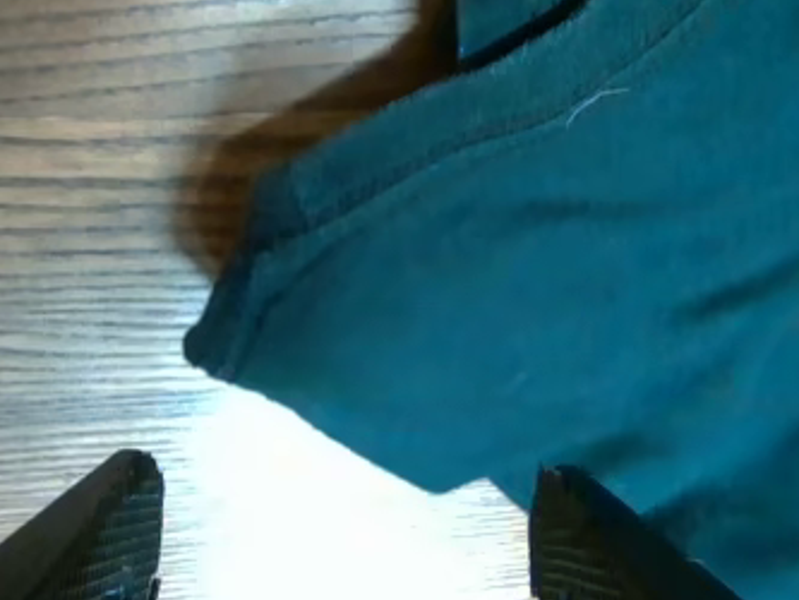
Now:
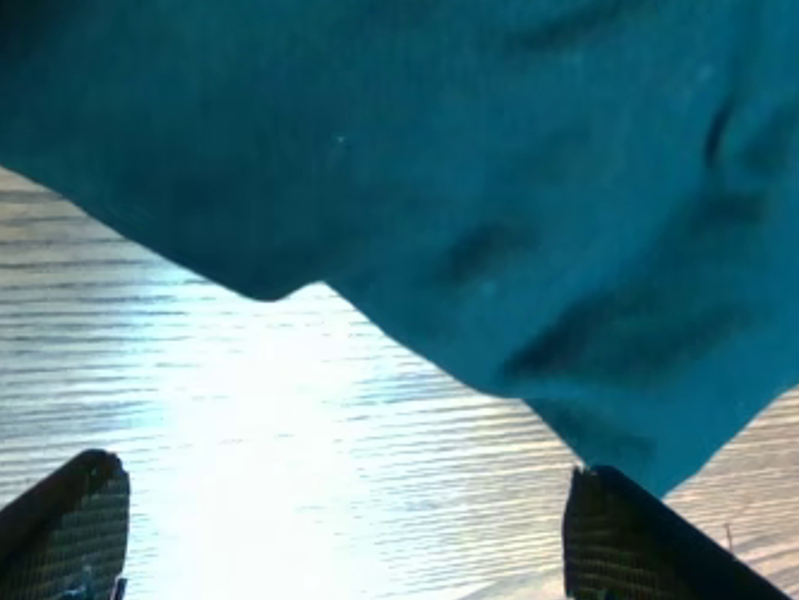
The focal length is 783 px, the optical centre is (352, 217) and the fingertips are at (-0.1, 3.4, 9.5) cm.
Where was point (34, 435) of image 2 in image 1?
[119, 419]
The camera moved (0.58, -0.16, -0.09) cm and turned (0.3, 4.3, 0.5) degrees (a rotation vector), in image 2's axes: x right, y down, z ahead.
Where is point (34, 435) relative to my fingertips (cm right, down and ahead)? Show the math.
In image 1: (119, 419)
Lens distortion: small
With the camera's turn undone = (119, 419) rotated by (-0.3, -4.3, -0.5) degrees = (55, 431)
Shift in x = 55 - 34 = 21 px
Pixels from centre = 55 - 352 = -297 px
Depth = (focal length * move right - pixels from centre * move ahead) / shift = (783 * 0.58 - (-297) * (-0.09)) / 21 = (454.14 - 26.73) / 21 = 427.41 / 21 = 20.4 cm
Right of the camera = (x - centre x) * depth / focal length = (34 - 352) * 20.4 / 783 = -8.3 cm
Down from the camera = (y - centre y) * depth / focal length = (435 - 217) * 20.4 / 783 = 5.7 cm
Offset = (right, down, depth) - fingertips = (-8.3, 5.7, 20.4) - (-0.1, 3.4, 9.5) = (-8.2, 2.3, 10.9) cm
Between the fingers? no
